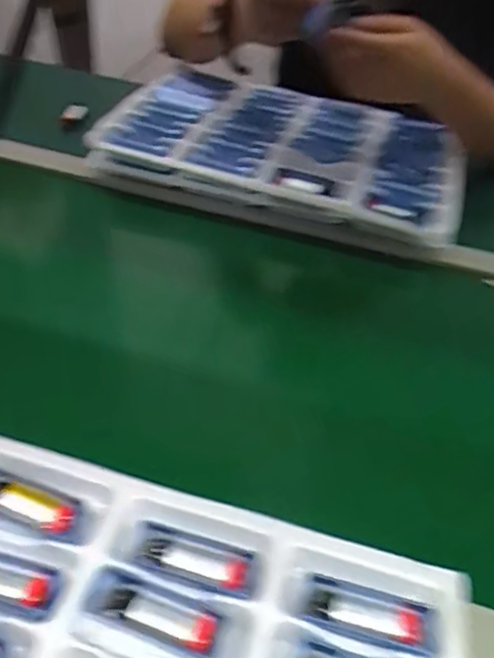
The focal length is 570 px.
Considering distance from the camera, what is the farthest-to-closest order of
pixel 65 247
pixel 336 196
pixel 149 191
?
pixel 65 247
pixel 149 191
pixel 336 196

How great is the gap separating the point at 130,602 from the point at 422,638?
17.4 cm

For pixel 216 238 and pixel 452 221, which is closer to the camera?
pixel 452 221

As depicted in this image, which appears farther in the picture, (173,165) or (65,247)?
(65,247)

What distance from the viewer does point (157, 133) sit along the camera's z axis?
2.425 ft

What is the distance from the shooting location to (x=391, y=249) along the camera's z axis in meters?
0.689

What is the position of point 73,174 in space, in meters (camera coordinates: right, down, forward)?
(-0.224, -0.200, 0.742)

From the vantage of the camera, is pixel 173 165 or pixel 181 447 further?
pixel 181 447

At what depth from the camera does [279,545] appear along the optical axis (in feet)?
1.221

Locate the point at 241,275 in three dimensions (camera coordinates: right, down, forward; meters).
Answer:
(-0.007, -0.070, 0.751)

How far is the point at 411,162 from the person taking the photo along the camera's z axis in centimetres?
74.2

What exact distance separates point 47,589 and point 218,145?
1.817 feet

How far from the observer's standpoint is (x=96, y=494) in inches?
15.34

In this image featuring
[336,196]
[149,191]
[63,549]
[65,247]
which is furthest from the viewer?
[65,247]

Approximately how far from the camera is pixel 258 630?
33.0 centimetres

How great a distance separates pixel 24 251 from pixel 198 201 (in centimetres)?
33.8

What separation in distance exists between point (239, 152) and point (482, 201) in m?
0.411

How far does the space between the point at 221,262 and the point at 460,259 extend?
0.968 feet

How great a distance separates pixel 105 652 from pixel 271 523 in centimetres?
12.7

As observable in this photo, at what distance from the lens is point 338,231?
2.283 feet

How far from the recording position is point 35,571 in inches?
13.56

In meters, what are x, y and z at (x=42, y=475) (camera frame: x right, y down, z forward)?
(-0.141, 0.101, 0.393)

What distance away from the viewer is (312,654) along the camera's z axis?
0.329m
